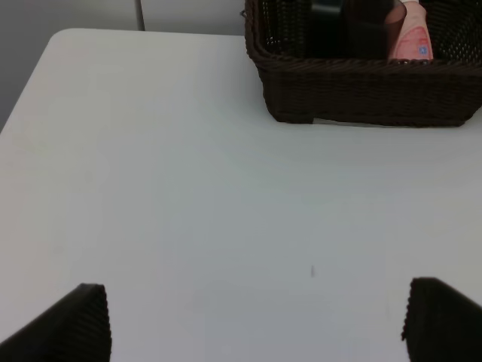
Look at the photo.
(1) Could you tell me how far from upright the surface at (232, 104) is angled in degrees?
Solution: 90 deg
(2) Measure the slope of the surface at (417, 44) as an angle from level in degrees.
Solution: 15 deg
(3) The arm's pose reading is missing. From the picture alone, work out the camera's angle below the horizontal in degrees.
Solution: 50 deg
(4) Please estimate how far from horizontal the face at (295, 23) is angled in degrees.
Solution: 50 deg
